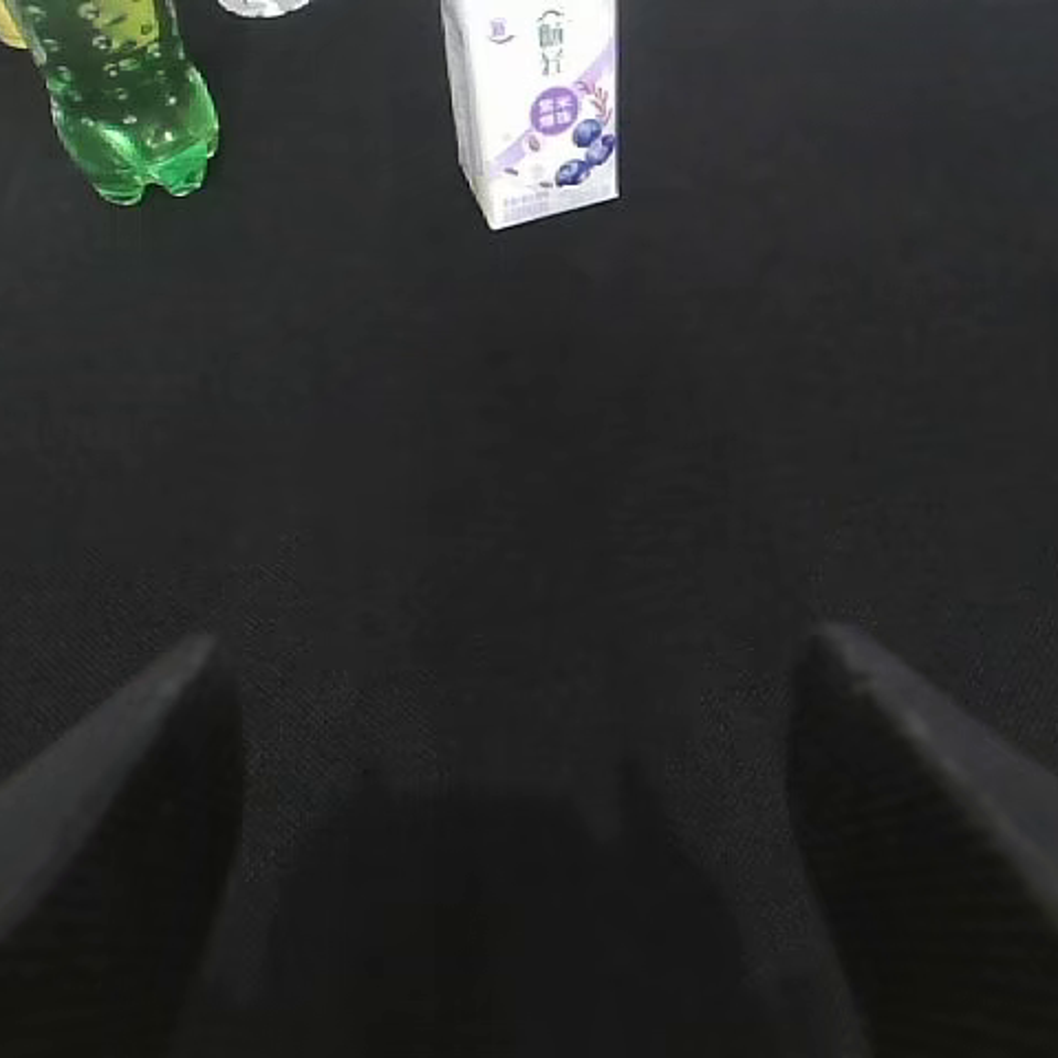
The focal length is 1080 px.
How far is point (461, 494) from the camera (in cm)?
33.7
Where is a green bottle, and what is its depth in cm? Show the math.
Position in the image: (131, 100)
Endpoints: (53, 114), (191, 62)
Span in the image = sqrt((191 - 53)**2 + (114 - 62)**2) = 147 px
True span ~ 5.5 cm
Distance = focal length * true span / span in the image = 1080 * 5.5 / 147 = 40.4 cm
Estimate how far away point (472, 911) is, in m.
0.26
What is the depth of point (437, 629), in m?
0.31
